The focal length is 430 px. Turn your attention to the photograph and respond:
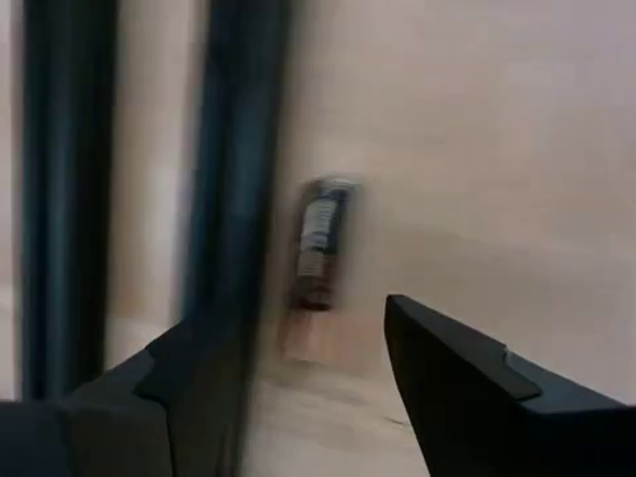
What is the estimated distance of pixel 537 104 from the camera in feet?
0.360

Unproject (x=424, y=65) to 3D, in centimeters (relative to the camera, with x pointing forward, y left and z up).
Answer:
(11.3, -2.7, 4.4)

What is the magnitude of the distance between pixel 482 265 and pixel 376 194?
34 mm

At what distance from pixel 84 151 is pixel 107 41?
32 millimetres

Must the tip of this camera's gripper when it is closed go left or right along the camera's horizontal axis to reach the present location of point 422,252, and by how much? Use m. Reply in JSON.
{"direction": "right", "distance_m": 0.028}

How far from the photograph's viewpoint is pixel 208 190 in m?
0.118

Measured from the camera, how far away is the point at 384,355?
12.7cm

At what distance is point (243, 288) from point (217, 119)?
0.155 ft

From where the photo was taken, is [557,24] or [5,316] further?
[5,316]

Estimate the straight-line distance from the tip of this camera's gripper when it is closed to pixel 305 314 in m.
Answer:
0.019

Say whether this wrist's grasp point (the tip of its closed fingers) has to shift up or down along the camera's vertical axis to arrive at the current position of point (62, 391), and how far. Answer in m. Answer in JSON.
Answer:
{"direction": "down", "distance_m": 0.030}

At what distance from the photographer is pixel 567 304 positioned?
4.58 inches

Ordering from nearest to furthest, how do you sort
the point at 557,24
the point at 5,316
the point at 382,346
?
the point at 557,24
the point at 382,346
the point at 5,316

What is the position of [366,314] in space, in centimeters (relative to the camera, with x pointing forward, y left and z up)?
(12.6, -1.4, -2.2)

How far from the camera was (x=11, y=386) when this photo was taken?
15.3 centimetres

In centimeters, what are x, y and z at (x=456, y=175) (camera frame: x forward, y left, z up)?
(11.6, -3.6, 1.6)

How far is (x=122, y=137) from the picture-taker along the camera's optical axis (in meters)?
0.128

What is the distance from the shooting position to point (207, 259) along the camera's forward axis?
12.2 centimetres

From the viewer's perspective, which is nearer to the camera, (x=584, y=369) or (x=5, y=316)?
(x=584, y=369)

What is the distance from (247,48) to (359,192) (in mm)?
48

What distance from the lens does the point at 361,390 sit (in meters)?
0.130

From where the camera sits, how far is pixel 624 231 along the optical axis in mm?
111

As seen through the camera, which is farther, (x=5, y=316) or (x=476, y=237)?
(x=5, y=316)

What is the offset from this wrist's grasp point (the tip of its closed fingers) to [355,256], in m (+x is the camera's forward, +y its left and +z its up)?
(0.014, -0.011, 0.015)

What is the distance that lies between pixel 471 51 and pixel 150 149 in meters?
0.093

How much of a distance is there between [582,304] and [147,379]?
0.107 m

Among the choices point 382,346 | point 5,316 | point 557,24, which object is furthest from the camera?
point 5,316
